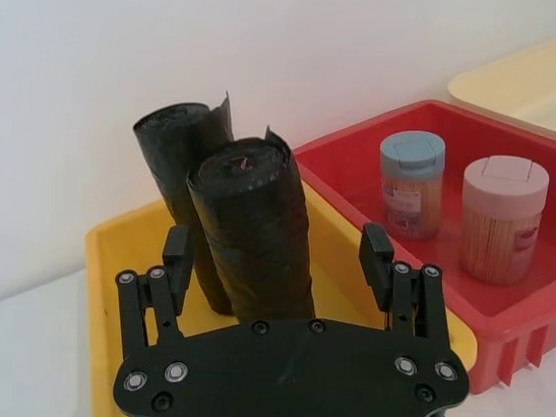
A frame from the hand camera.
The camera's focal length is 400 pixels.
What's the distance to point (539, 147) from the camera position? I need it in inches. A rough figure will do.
Depth: 12 inches.
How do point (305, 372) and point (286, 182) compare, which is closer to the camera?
The nearer one is point (305, 372).
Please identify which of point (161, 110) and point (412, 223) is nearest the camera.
Point (161, 110) sits closer.
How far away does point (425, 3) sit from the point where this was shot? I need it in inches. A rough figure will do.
The camera is 17 inches from point (425, 3).
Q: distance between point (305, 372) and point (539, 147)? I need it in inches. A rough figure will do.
It comes to 12 inches.
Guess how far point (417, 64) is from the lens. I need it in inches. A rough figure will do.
Around 18 inches.
